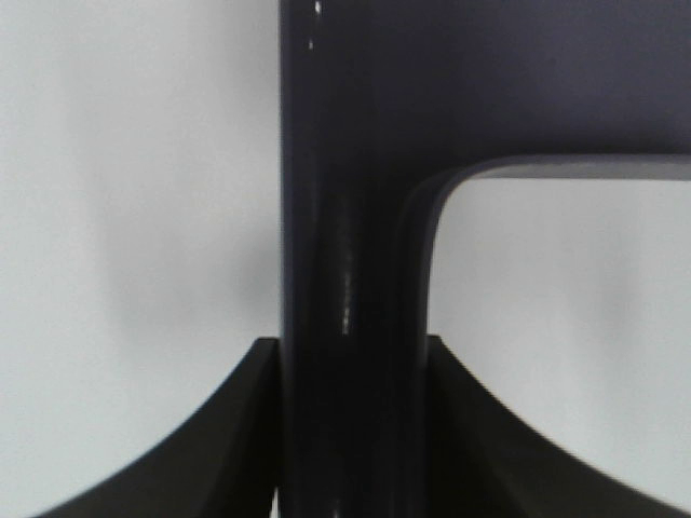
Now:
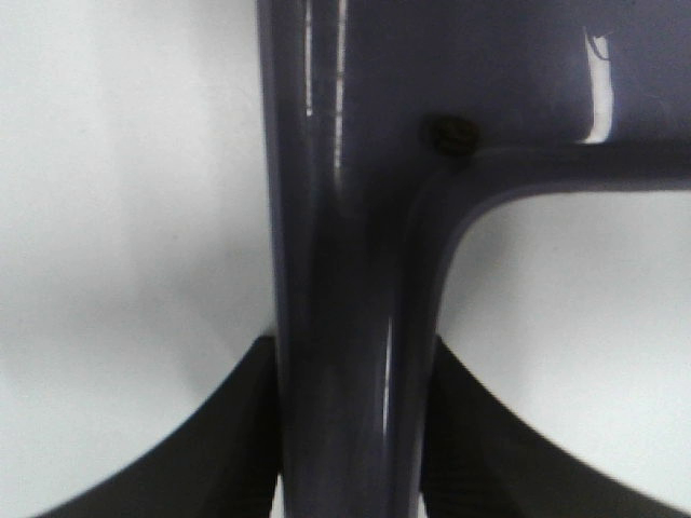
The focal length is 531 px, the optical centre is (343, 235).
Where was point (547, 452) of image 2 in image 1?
on the gripper
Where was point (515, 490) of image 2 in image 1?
on the gripper
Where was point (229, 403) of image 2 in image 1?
on the gripper
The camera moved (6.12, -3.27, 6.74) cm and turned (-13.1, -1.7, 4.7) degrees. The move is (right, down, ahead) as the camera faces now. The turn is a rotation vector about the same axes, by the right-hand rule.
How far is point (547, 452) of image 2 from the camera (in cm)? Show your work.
Same point in image 1: it moves with the camera, so can't triangulate
Depth by eye ≈ 7.4 cm
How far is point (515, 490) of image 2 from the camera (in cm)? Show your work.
Same point in image 1: it moves with the camera, so can't triangulate
Depth by eye ≈ 6.4 cm
